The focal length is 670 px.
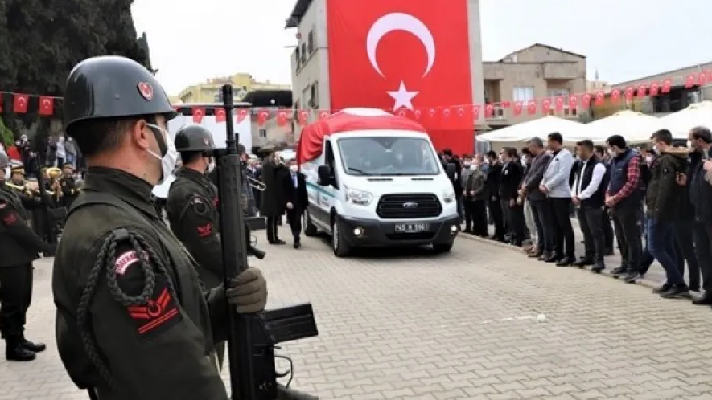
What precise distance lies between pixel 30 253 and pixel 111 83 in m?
5.10

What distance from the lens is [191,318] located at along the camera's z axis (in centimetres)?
188

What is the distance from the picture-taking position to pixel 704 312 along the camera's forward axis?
7204mm

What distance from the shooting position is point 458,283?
941cm

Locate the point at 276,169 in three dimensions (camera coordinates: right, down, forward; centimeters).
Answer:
(-176, -69, 1477)

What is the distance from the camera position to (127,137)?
2034 mm

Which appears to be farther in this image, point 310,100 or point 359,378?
point 310,100

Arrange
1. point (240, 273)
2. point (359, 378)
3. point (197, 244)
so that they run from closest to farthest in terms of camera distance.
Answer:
point (240, 273), point (197, 244), point (359, 378)

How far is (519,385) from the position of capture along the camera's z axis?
5.11 meters

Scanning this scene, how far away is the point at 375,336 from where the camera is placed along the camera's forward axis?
6744 millimetres

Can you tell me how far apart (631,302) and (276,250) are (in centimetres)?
793

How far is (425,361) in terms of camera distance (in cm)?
583

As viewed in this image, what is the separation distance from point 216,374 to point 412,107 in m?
26.8

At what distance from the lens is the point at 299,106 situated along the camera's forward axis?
4502cm

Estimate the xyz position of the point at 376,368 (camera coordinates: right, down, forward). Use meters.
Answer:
(0.17, 1.44, 5.72)

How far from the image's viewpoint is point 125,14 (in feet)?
109

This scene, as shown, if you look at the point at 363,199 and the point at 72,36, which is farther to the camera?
the point at 72,36

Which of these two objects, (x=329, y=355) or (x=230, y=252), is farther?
(x=329, y=355)

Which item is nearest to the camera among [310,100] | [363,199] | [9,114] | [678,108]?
[363,199]

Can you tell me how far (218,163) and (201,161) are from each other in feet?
8.16

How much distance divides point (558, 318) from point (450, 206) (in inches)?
195

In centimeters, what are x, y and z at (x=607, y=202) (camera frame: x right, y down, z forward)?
(347, 4, 912)

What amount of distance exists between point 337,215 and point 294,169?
8.35 m
